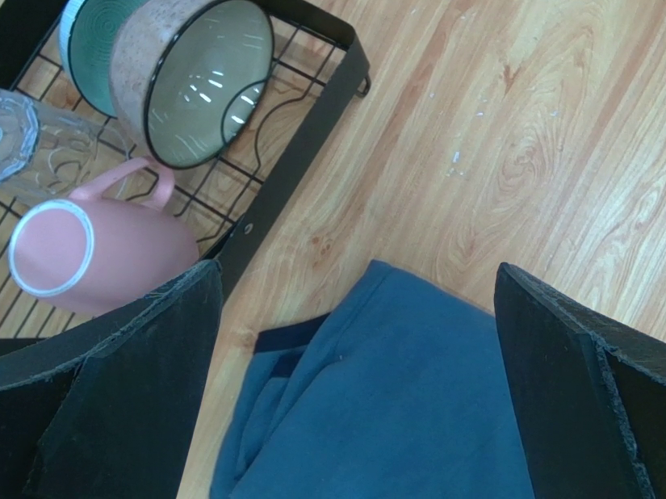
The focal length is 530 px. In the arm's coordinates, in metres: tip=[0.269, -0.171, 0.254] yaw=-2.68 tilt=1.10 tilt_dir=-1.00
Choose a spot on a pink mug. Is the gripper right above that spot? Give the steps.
Pink mug: at (99, 247)
Spot straight below the gripper: (427, 307)
Offset right in the image ≈ -0.181 m
Offset up in the image ≈ 0.030 m
Image right, in the arm's axes = (cos(yaw), sin(yaw)) = (cos(-2.68), sin(-2.68)) = (-0.895, -0.445)
Image up, in the arm's axes = (-sin(yaw), cos(yaw)) = (0.445, -0.895)
Move = offset right · image right + offset up · image up = -0.181 · (-0.895, -0.445) + 0.030 · (0.445, -0.895) = (0.175, 0.054) m
Goal = tip + move = (0.269, -0.171) + (0.175, 0.054) = (0.444, -0.117) m
Length of the move = √(0.175² + 0.054²) = 0.183 m
Lined up (within 0.02 m)? 0.183 ≥ 0.02, so no
